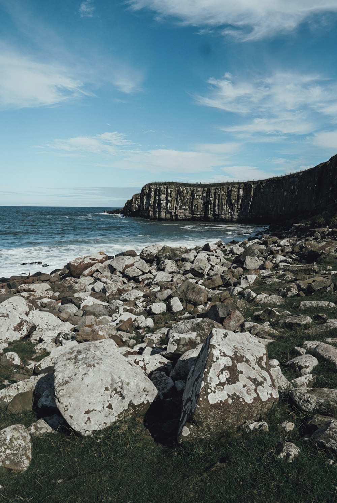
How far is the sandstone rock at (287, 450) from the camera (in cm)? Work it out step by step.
Endpoints: (277, 447), (297, 455)
Actual size ≈ 29.9 cm
Size in the image = √((297 - 277)² + (455 - 447)²) = 22 px
Focal length ≈ 300 px
Distance = focal length × actual size / size in the image = 300 × 29.9 / 22 = 407.7 cm
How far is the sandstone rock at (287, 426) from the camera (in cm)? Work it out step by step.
Endpoints: (278, 424), (291, 431)
Actual size ≈ 23.0 cm
Size in the image = √((291 - 278)² + (431 - 424)²) = 15 px
Distance = focal length × actual size / size in the image = 300 × 23.0 / 15 = 460.0 cm
